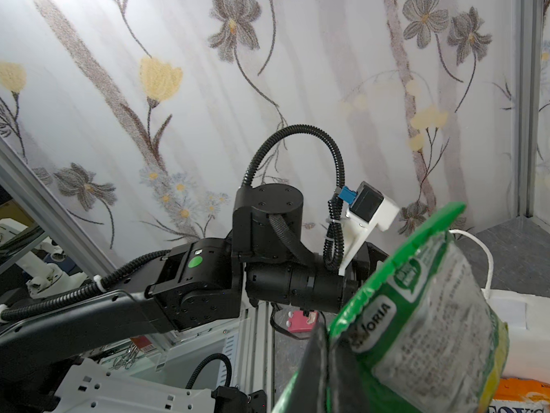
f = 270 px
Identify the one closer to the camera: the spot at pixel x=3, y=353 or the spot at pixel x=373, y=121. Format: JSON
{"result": "spot at pixel x=3, y=353"}
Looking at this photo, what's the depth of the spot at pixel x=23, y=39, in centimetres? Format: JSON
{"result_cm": 51.8}
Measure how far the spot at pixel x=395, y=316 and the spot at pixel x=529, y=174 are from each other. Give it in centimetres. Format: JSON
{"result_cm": 78.3}
